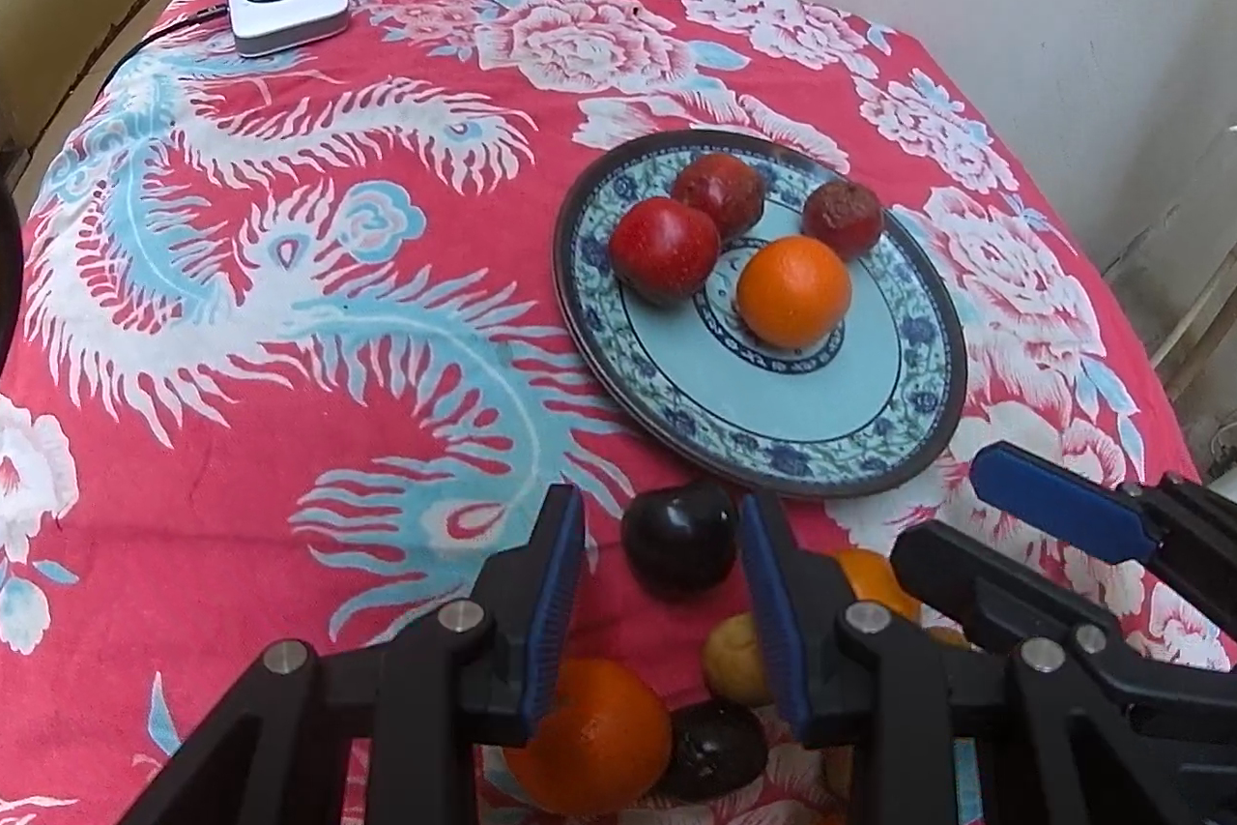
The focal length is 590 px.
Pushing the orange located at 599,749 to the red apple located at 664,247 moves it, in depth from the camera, farther
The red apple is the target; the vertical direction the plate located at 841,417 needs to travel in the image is up.
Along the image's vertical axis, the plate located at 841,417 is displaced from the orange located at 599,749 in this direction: up.
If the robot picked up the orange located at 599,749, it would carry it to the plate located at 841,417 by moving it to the right in the frame.
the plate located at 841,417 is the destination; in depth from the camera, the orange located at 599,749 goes farther
